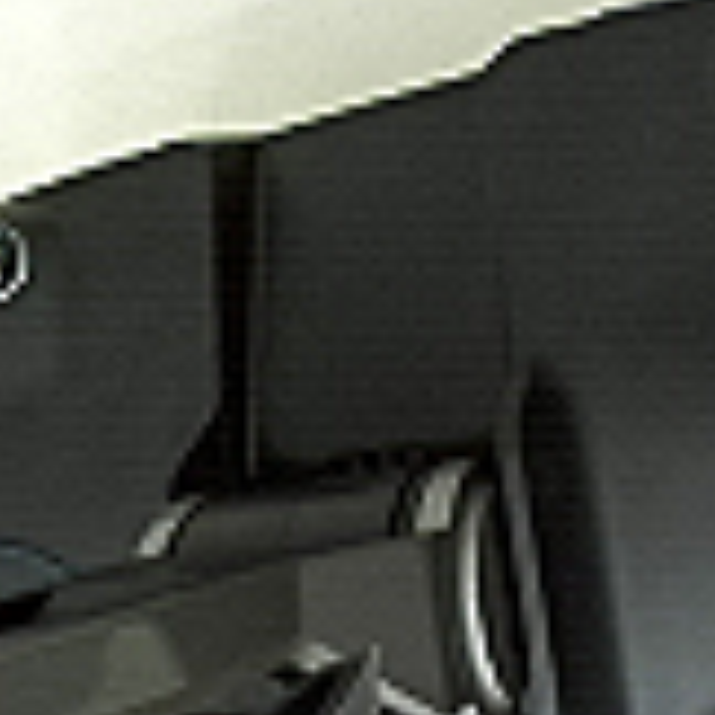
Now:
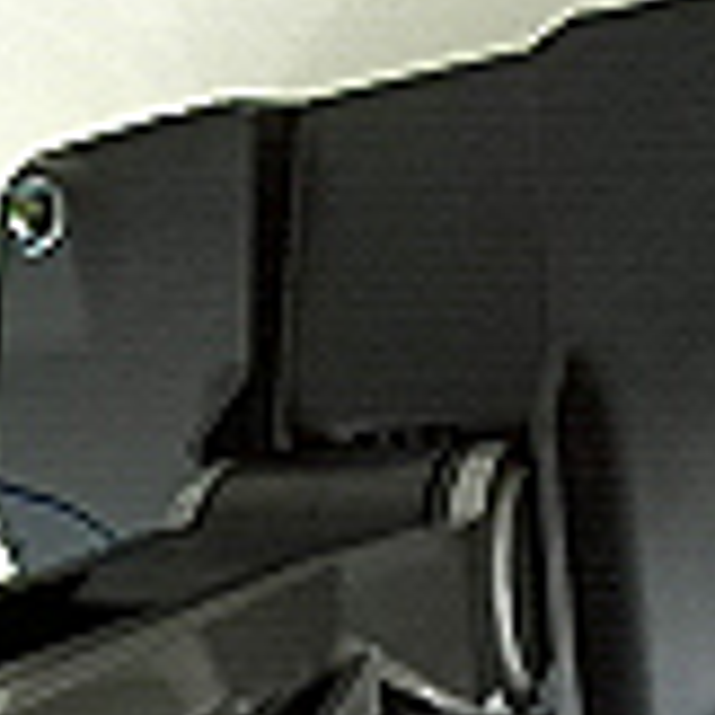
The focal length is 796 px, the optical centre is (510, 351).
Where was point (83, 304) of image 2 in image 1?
[50, 347]
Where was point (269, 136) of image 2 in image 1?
[227, 172]
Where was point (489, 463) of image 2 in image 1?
[454, 481]
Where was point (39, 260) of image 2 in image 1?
[6, 304]
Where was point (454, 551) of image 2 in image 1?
[418, 559]
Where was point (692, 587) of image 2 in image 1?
[665, 593]
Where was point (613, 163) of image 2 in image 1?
[564, 178]
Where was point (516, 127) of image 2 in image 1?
[471, 150]
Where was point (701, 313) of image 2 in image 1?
[659, 321]
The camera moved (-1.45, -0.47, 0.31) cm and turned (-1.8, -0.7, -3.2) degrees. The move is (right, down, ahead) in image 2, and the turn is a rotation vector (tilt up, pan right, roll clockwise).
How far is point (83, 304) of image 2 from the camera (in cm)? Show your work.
Same point in image 1: (50, 347)
Lens distortion: small
With the camera's turn undone = (50, 347) rotated by (1.8, 0.7, 3.2) degrees = (64, 297)
Disparity in x = 64 - 83 = -19 px
Pixels from centre = 64 - 510 = -446 px
Depth = (focal length * move right - pixels from centre * move ahead) / disparity = (796 * (-1.45) - (-446) * 0.31) / (-19) = (-1154.2 - (-138.26)) / (-19) = -1015.94 / (-19) = 53.5 cm
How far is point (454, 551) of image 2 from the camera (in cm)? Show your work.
Same point in image 1: (418, 559)
Lens distortion: small
With the camera's turn undone = (418, 559) rotated by (1.8, 0.7, 3.2) degrees = (418, 527)
Disparity in x = 418 - 454 = -36 px
Pixels from centre = 418 - 510 = -92 px
Depth = (focal length * move right - pixels from centre * move ahead) / disparity = (796 * (-1.45) - (-92) * 0.31) / (-36) = (-1154.2 - (-28.52)) / (-36) = -1125.68 / (-36) = 31.3 cm
